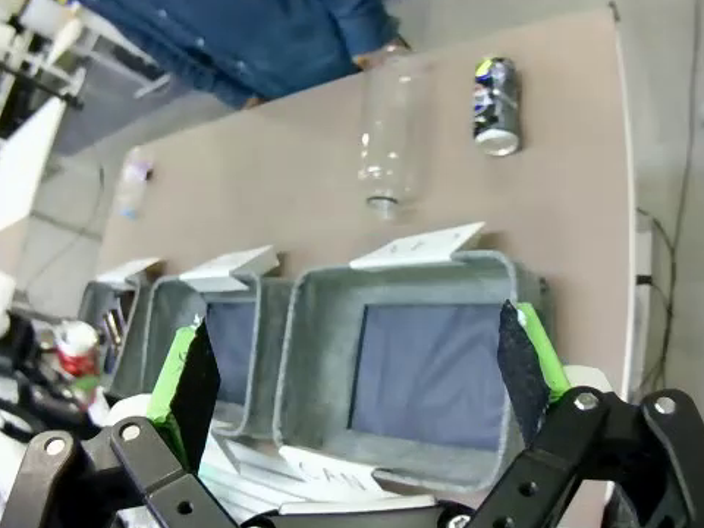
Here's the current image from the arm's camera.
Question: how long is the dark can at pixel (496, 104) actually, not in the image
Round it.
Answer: I make the dark can at pixel (496, 104) about 12 centimeters.

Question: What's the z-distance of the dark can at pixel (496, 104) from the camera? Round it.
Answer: Maybe 60 centimeters.

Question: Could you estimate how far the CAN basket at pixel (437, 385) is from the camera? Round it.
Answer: Around 57 centimeters.

